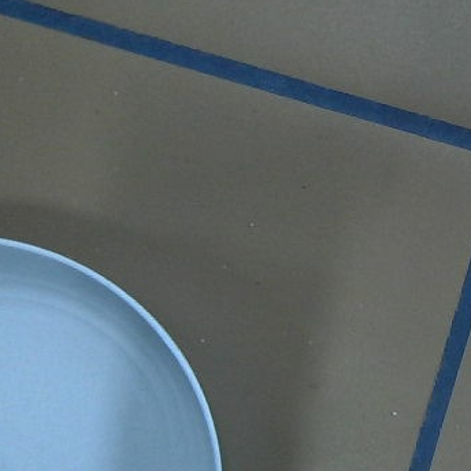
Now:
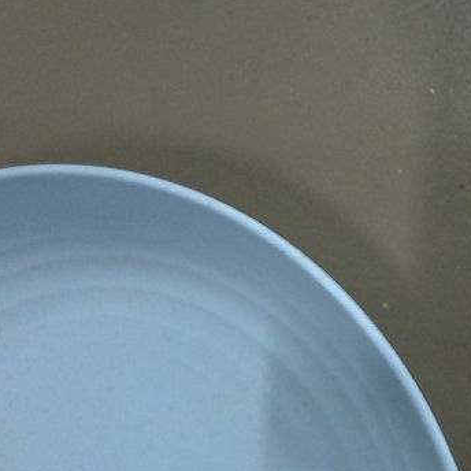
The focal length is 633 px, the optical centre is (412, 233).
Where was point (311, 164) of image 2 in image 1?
[172, 253]
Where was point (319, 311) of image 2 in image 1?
[161, 345]
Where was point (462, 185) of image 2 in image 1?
[258, 284]
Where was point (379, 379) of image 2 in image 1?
[188, 387]
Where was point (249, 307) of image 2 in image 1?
[121, 331]
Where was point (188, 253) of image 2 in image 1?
[88, 297]
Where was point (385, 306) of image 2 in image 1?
[202, 342]
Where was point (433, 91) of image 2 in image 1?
[252, 227]
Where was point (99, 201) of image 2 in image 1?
[38, 262]
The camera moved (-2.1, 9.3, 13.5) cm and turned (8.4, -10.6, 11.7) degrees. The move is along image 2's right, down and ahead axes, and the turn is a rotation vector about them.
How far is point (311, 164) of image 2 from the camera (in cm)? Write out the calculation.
Same point in image 1: (172, 253)
Lens distortion: small
With the camera's turn undone = (172, 253) rotated by (-8.4, 10.6, -11.7) degrees = (312, 379)
Shift in y = 379 - 164 = 215 px
Pixels from centre = 379 - 233 = 146 px
Depth = (focal length × move down - pixels from centre × move ahead) / shift = (633 × 9.3 - 146 × 13.5) / 215 = (5886.9 - 1971) / 215 = 3915.9 / 215 = 18.2 cm
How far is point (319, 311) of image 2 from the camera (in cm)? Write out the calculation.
Same point in image 1: (161, 345)
Lens distortion: small
With the camera's turn undone = (161, 345) rotated by (-8.4, 10.6, -11.7) degrees = (317, 472)
Shift in y = 472 - 311 = 161 px
Pixels from centre = 472 - 233 = 239 px
Depth = (focal length × move down - pixels from centre × move ahead) / shift = (633 × 9.3 - 239 × 13.5) / 161 = (5886.9 - 3226.5) / 161 = 2660.4 / 161 = 16.5 cm
